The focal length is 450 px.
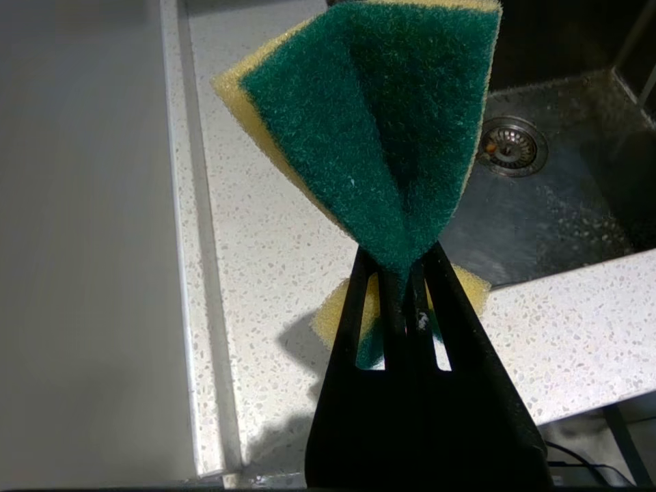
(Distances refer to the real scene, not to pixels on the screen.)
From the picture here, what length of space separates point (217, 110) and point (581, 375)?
1.264 feet

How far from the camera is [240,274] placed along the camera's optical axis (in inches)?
14.05

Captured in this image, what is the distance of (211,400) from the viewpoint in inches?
10.77

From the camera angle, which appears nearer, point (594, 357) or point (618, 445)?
point (594, 357)

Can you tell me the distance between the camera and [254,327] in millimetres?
336

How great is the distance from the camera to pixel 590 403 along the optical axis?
0.290 meters

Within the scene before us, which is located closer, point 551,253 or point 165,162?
point 165,162

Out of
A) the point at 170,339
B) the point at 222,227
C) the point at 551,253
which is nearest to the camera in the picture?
the point at 170,339

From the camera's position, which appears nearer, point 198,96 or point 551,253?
point 198,96

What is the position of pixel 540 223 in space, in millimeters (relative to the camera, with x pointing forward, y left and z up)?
(614, -308, 32)

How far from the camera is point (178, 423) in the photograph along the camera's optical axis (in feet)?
0.852

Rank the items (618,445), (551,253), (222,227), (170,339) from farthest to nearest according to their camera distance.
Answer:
(618,445), (551,253), (222,227), (170,339)

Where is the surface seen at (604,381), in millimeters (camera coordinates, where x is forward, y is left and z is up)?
(296, -197, -97)

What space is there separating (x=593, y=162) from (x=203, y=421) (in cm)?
65.8

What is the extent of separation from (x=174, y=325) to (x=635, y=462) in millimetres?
1096

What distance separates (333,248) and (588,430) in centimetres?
95.9

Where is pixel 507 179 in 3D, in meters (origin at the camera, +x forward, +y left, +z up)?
(0.654, -0.274, 0.102)

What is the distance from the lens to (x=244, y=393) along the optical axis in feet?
1.036

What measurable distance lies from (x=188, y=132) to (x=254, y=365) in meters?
0.195

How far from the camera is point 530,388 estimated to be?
0.299 m

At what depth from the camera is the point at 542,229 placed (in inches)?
24.02

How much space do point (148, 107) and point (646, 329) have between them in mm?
417

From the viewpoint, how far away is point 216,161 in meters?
0.407
